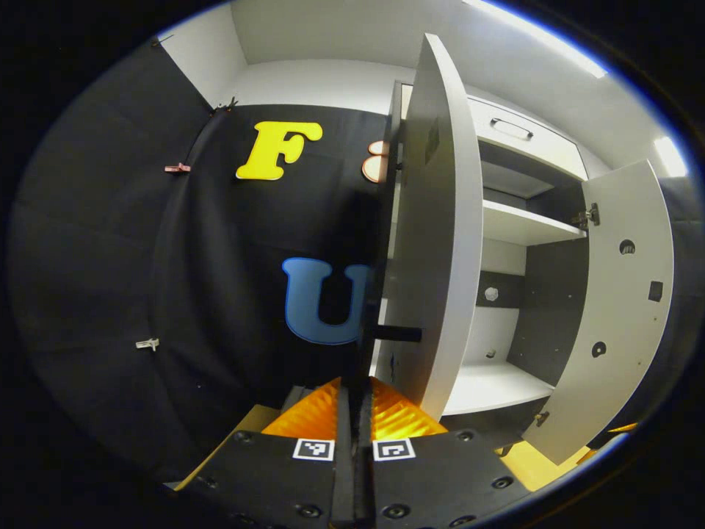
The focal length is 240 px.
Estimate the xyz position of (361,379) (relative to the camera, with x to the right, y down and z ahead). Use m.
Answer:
(0.005, 0.071, 0.113)

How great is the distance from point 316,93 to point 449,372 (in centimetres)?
29.9

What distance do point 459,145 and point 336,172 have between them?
0.133 meters

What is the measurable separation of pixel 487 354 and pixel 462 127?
23.0cm

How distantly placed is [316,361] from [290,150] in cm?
21.8

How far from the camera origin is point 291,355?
0.186m

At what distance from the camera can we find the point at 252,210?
188mm

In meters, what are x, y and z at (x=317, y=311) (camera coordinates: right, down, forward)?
(-0.028, 0.043, 0.186)

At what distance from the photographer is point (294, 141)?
0.191m

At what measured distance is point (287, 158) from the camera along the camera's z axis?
189 millimetres

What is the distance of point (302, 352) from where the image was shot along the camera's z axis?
18.7 centimetres

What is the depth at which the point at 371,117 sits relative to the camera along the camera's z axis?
194mm

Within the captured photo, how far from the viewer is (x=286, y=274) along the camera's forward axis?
7.35 inches

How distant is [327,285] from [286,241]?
0.177ft

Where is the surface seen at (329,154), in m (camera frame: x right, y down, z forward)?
(-0.021, -0.114, 0.192)

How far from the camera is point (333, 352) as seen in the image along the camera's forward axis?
18.8 centimetres

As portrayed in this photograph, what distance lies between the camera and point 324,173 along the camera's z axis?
191mm

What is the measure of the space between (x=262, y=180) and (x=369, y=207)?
101 mm
